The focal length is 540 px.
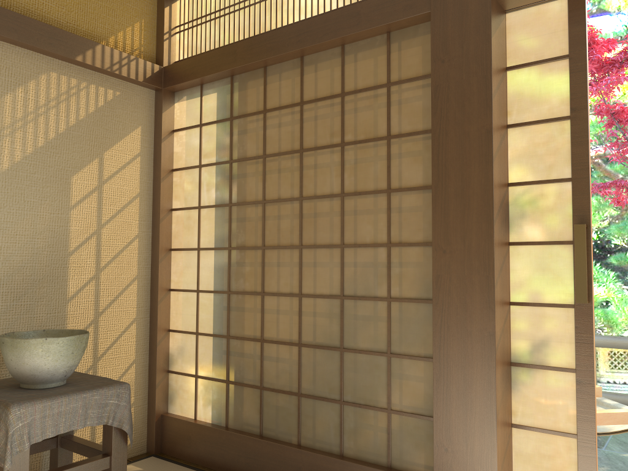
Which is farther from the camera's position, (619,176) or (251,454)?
(619,176)

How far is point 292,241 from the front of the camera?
2.84 metres

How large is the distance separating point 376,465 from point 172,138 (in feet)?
7.38

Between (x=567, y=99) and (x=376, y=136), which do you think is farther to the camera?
(x=376, y=136)

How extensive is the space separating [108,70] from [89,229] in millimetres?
905

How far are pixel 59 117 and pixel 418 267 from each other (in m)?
2.04

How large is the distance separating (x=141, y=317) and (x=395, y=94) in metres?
1.99

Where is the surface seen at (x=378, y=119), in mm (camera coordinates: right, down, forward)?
(303, -549, 2570)

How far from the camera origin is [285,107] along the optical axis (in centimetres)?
290

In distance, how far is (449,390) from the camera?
2.20 meters

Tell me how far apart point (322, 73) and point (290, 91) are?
0.22 meters

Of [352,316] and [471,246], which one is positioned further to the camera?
[352,316]

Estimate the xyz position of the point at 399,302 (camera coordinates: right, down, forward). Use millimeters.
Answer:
(386, 303, 2455)

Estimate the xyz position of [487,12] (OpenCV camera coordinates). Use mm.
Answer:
(699, -897, 2187)

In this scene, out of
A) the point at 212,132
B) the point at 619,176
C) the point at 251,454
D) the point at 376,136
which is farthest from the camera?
the point at 619,176

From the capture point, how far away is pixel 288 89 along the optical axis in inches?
114

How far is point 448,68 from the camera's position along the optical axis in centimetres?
227

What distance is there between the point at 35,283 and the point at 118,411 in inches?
34.1

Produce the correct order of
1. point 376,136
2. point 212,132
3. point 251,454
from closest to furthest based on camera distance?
point 376,136
point 251,454
point 212,132

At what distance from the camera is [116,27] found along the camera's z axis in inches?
126

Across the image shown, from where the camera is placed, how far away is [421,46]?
2.46 m

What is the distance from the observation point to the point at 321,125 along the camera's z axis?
276 cm

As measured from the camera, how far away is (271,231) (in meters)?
2.92
